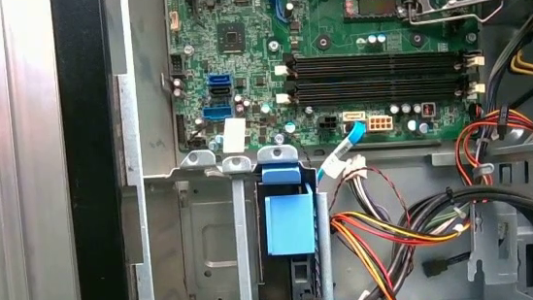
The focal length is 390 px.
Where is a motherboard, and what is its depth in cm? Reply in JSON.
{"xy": [285, 56], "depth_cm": 28.1}
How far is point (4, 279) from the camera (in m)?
0.32
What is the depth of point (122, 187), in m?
0.15
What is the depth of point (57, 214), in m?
0.32
